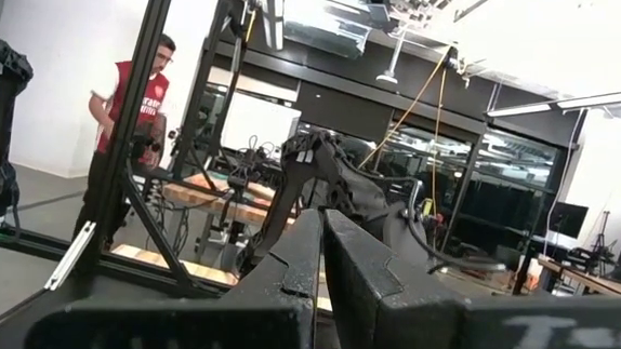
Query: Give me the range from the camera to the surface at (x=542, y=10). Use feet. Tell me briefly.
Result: 10.7 ft.
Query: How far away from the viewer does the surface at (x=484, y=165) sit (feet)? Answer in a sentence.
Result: Its depth is about 15.7 ft.
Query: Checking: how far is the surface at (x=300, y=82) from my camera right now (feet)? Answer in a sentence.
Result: The camera is 14.4 ft from the surface at (x=300, y=82).
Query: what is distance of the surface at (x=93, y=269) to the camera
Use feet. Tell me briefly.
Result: Maybe 2.4 ft.
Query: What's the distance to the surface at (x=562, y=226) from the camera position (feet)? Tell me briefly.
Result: Around 11.4 ft.
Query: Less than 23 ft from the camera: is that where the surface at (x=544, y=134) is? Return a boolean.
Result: true
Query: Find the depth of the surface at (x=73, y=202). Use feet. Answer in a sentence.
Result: I'd say 10.4 ft.
